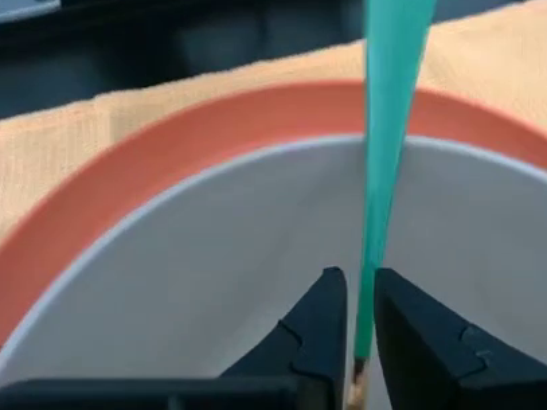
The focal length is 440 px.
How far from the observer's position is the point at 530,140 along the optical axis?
0.562 ft

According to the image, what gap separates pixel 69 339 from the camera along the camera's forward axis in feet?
0.392

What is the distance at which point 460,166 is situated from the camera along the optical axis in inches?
5.05

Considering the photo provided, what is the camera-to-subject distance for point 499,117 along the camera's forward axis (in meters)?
0.178

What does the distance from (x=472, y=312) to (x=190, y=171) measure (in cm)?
13.0

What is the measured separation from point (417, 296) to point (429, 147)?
2.43 inches

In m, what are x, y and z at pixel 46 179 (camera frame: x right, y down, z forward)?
(-0.113, -0.013, 0.232)

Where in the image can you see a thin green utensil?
[393,104]

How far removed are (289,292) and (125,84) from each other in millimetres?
185

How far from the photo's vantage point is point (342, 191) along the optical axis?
14.2 centimetres

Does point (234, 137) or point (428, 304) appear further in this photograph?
point (234, 137)

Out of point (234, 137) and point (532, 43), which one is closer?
point (234, 137)

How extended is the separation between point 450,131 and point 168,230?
0.420ft

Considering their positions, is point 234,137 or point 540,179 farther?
point 234,137

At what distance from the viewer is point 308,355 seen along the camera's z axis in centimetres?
6.2

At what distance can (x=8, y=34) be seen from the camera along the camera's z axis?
31.4 centimetres

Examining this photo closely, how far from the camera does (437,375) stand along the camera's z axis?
6.1 centimetres

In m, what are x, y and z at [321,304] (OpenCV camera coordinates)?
(0.009, 0.019, 0.081)
